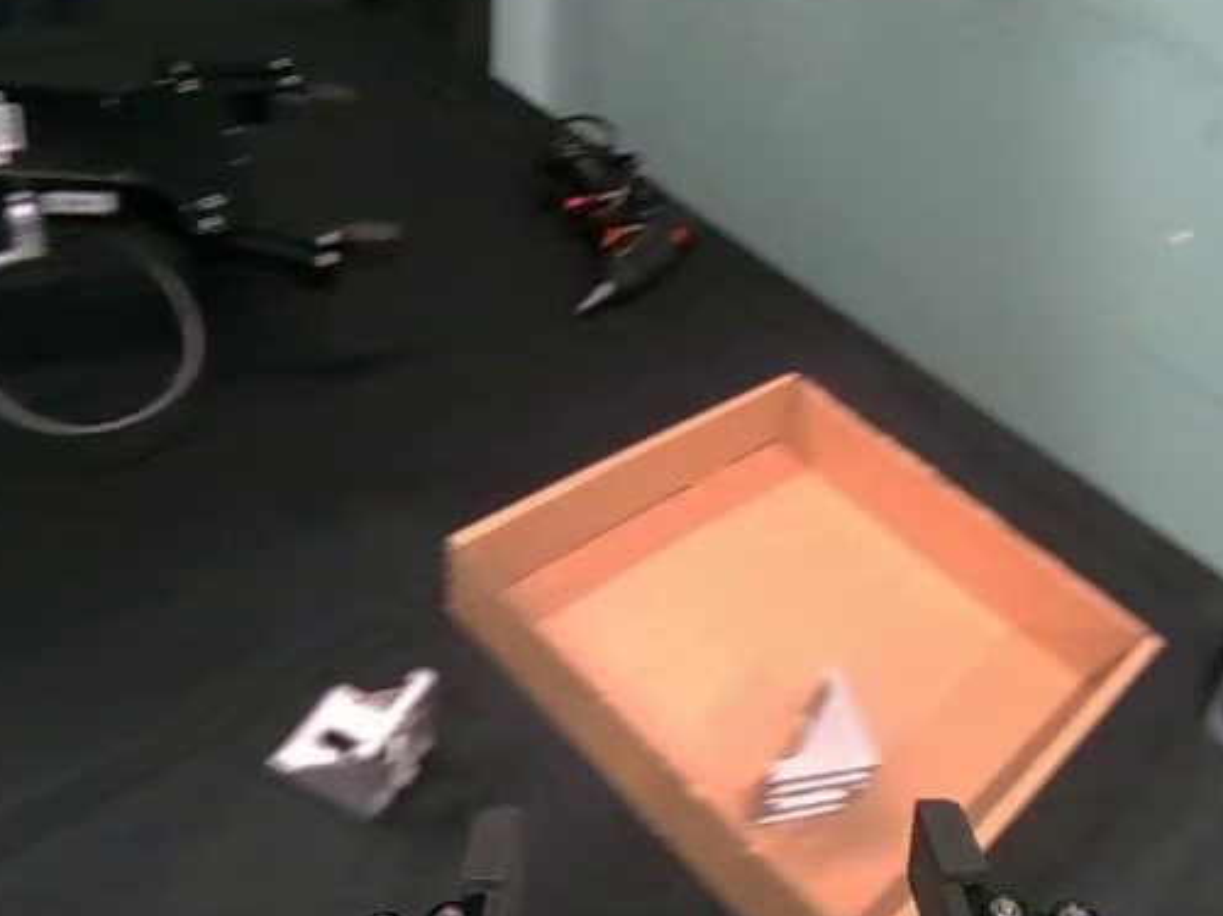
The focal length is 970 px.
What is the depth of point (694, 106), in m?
0.99
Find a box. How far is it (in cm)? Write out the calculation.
Pixel: (672, 597)
Opposite edges: (620, 454), (996, 831)
Size in the image = sqrt((996 - 620)^2 + (831 - 454)^2) = 532 px
Actual size ≈ 20.0 cm
Depth = focal length * actual size / size in the image = 970 * 20.0 / 532 = 36.5 cm
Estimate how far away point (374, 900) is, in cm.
29.1
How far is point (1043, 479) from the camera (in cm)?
51.3
